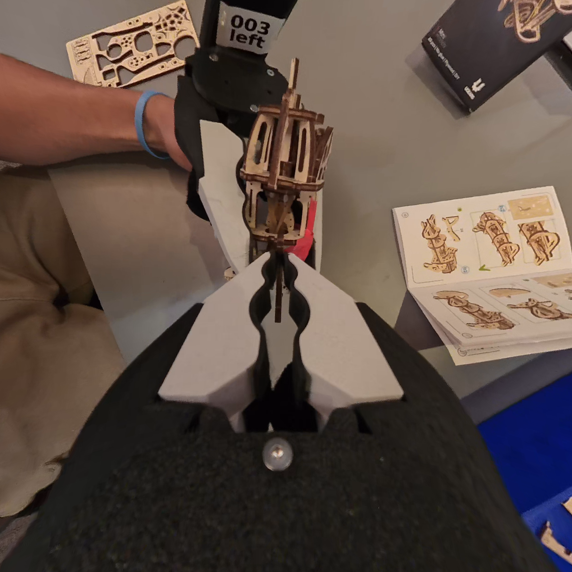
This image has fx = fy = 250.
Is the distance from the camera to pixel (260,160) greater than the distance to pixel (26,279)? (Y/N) N
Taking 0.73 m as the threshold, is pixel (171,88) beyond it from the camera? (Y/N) N
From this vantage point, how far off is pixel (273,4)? 0.139 m
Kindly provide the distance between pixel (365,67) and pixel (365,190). 0.154 m
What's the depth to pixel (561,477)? 0.160 m
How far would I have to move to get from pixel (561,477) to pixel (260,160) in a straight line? 0.261 m
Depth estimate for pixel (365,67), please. 0.294 m
